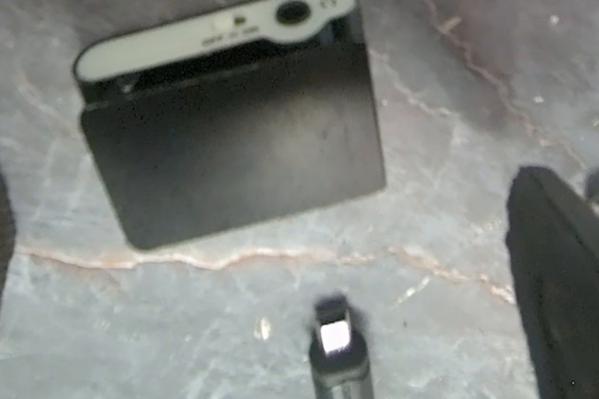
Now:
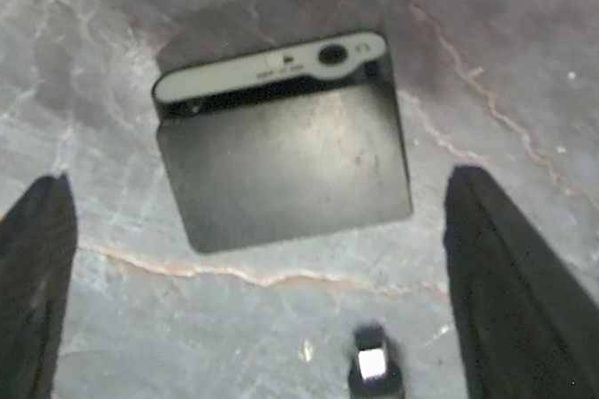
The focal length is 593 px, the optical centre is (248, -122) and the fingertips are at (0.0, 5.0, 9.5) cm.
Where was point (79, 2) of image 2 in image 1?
out of view
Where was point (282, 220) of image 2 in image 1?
[237, 203]
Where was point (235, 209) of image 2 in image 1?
[182, 196]
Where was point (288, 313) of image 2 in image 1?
[243, 294]
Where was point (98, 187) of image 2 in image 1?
[14, 181]
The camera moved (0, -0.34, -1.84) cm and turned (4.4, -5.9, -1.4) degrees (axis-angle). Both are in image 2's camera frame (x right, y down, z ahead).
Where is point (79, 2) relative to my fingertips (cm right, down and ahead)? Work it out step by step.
In image 1: out of view, so can't triangulate
Depth by eye ≈ 9.7 cm
Right of the camera = (x - centre x) * depth / focal length = (79 - 248) * 9.7 / 593 = -2.8 cm
Down from the camera = (y - centre y) * depth / focal length = (2 - (-122)) * 9.7 / 593 = 2.0 cm
From the fingertips = (right, down, depth) - fingertips = (-2.8, 2.0, 9.7) - (0.0, 5.0, 9.5) = (-2.8, -3.0, 0.2) cm
Between the fingers? no
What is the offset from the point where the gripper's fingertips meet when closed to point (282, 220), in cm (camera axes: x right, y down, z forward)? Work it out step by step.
In image 1: (237, 203)
Lens distortion: small
Corrected for the turn = (237, 203) rotated by (-4.4, 5.9, 1.4) degrees = (290, 266)
Shift in y = 266 - 220 = 46 px
Pixels from centre = 266 - (-122) = 388 px
Depth = (focal length * move down - pixels from centre * move ahead) / shift = (593 * (-0.34) - 388 * (-1.84)) / 46 = (-201.62 - (-713.92)) / 46 = 512.3 / 46 = 11.1 cm
Right of the camera ≈ 0.6 cm
Down from the camera ≈ 6.0 cm
From the fingertips = (right, down, depth) - fingertips = (0.6, 6.0, 11.1) - (0.0, 5.0, 9.5) = (0.6, 1.0, 1.6) cm
Between the fingers? maybe
